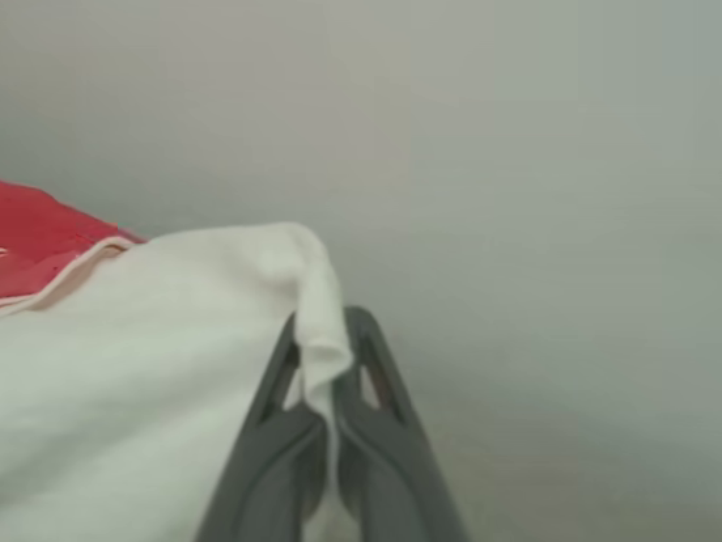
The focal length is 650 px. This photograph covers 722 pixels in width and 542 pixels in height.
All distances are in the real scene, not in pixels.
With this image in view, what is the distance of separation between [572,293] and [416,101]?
154mm

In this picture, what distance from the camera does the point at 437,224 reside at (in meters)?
0.399

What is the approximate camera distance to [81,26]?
38.3 cm

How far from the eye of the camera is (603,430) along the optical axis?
1.488 ft

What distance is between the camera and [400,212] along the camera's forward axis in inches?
15.78

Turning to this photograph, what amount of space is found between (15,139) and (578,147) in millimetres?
374

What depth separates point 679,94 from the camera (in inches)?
12.98

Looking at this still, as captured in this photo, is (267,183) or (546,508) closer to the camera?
(546,508)

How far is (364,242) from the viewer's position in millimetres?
419

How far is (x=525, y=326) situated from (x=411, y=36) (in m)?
0.197

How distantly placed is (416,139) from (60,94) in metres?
0.237

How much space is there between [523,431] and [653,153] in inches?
8.69

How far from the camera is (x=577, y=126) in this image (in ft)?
1.146

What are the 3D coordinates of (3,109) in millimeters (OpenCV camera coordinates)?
(-248, -113, 429)

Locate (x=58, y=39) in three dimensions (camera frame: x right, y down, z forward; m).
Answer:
(-0.190, -0.145, 0.391)

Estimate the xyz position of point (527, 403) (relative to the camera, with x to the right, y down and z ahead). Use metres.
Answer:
(0.118, 0.094, 0.457)

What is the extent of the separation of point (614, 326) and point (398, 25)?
0.226 meters

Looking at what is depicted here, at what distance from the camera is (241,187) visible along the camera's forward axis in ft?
1.369

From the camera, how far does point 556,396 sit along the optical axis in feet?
1.468
